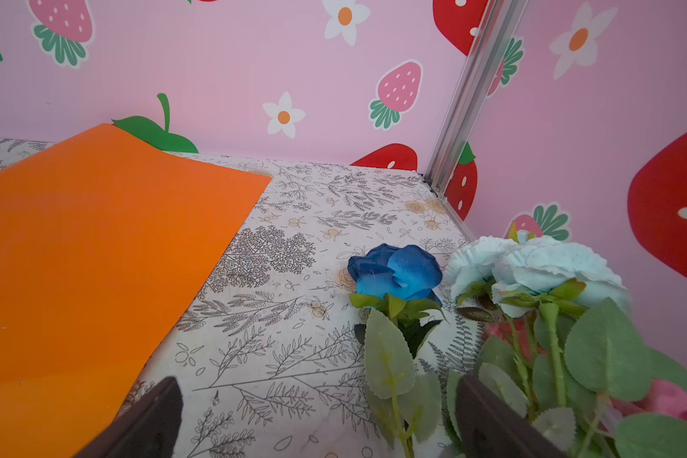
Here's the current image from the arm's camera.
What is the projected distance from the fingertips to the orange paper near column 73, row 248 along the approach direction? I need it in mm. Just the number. 158
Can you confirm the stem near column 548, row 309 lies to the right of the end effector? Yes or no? Yes
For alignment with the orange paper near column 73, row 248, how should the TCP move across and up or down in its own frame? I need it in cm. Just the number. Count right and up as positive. -21.5, -3.7
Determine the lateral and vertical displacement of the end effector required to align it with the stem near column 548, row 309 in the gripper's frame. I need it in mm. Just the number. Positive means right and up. 159, -43
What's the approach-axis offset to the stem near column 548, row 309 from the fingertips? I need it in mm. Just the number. 87
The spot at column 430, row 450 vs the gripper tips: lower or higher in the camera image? Lower
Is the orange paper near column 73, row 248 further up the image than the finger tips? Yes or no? Yes
